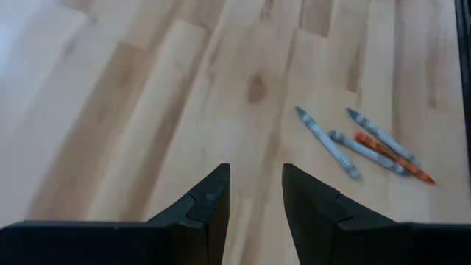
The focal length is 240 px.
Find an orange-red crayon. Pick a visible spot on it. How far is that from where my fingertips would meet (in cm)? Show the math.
Where the fingertips would meet: at (259, 176), depth ≈ 11.0 cm
Orange-red crayon: at (365, 140), depth ≈ 24.8 cm
Forward = object depth − fingertip depth = 24.8 − 11.0 = 13.8 cm
Right of the fingertips ≈ 12.4 cm
Down from the fingertips ≈ -1.3 cm
Distance = √(forward² + right² + down²) = √(13.8² + 12.4² + (-1.3)²) = 18.6 cm
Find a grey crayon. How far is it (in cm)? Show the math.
Position in the image: (311, 124)
Edges: (296, 106), (359, 178)
Apparent size = √((359 − 296)² + (178 − 106)²) = 96 px
Real size ≈ 9.6 cm
Distance from the camera = focal length × real size ÷ apparent size = 240 × 9.6 ÷ 96 = 24.0 cm
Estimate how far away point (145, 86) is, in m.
0.235
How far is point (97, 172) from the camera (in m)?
0.203
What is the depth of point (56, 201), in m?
0.191
